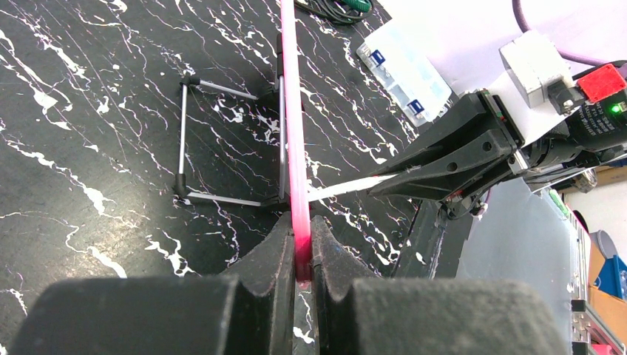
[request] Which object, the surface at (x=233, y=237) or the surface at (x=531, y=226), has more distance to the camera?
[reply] the surface at (x=531, y=226)
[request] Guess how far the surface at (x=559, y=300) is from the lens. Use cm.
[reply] 73.1 cm
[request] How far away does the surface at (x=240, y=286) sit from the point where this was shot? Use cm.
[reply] 4.0 cm
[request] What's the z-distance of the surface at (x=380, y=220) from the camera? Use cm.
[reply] 50.0 cm
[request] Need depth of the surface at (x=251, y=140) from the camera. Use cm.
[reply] 41.8 cm
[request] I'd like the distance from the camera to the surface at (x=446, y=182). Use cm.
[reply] 30.3 cm
